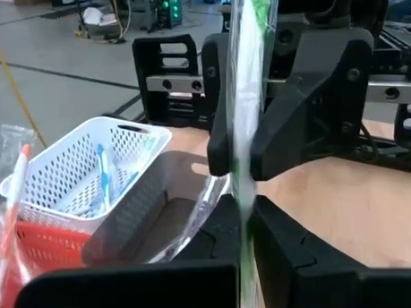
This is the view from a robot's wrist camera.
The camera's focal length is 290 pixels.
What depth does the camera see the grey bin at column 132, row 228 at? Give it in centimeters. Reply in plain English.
Depth: 36.3 cm.
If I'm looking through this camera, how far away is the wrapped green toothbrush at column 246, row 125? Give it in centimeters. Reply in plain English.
9.5 cm or so.
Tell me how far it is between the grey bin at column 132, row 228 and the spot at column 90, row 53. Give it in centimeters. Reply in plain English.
~377.8 cm
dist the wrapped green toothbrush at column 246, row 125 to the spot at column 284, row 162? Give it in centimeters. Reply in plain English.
2.0 cm or so.
